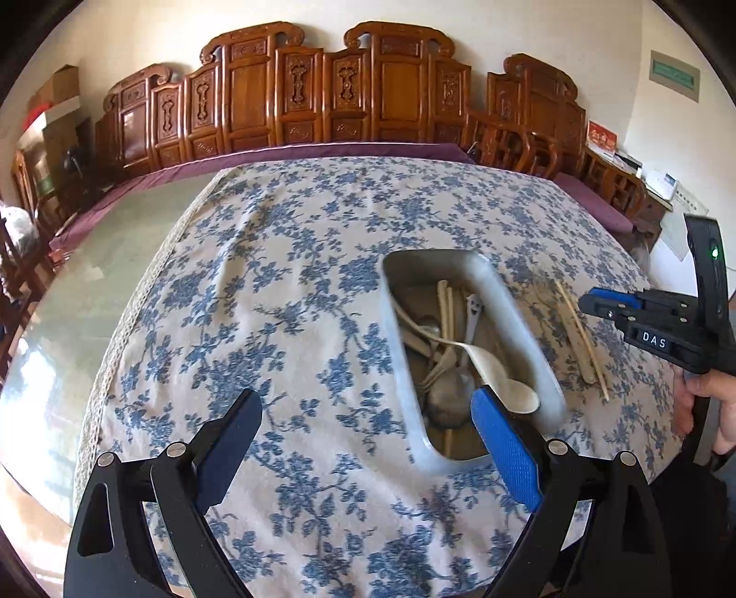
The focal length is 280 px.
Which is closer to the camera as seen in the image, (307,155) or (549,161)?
(549,161)

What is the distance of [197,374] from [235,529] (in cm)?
15.1

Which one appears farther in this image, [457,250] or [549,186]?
[549,186]

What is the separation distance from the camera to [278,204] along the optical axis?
1.501 ft

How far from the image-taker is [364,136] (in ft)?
3.702

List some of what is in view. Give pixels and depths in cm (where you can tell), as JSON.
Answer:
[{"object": "grey metal tray", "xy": [517, 317], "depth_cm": 23.8}, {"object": "white spoon", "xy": [501, 387]}, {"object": "flowered cloth", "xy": [285, 285], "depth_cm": 32.2}, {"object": "glass-topped table", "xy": [123, 229]}]

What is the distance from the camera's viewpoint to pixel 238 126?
1021 mm

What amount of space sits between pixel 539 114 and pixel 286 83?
4.283 ft

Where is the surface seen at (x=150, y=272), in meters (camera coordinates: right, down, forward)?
(-0.330, -0.062, 0.334)

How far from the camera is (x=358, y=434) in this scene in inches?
8.36

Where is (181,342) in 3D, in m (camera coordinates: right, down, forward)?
(-0.202, 0.031, 0.259)

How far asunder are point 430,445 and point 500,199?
0.555 m

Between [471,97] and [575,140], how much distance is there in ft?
2.334

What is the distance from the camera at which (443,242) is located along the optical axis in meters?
0.396

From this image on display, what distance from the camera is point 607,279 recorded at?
0.377 meters

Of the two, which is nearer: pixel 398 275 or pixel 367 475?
pixel 367 475

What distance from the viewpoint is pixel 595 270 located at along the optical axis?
0.389 metres

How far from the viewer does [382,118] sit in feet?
3.543
